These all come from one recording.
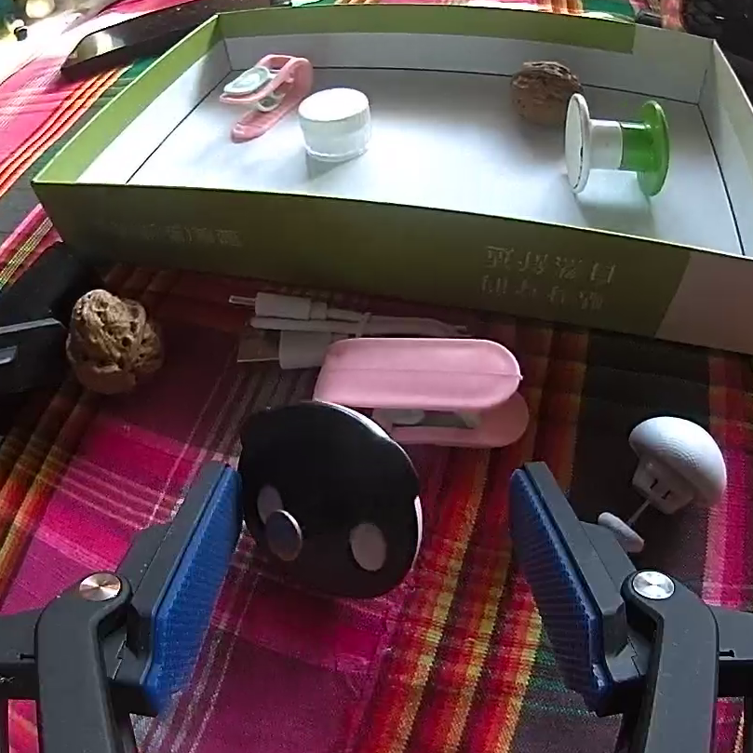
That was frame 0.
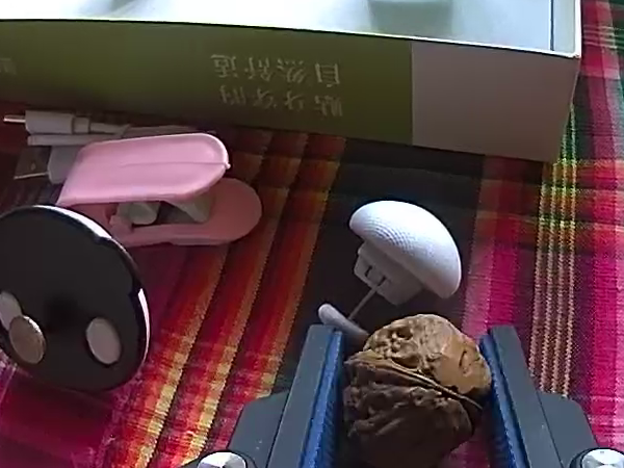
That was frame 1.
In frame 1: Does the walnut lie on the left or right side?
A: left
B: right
B

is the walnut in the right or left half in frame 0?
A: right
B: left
B

